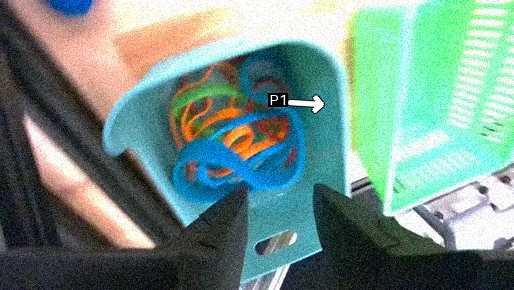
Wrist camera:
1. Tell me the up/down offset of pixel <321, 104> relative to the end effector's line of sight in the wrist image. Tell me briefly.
Around 2.9 cm up, I think.
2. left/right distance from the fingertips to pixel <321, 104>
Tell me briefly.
It's 2.4 cm right.
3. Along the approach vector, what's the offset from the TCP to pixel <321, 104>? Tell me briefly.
About 4.4 cm, forward only.
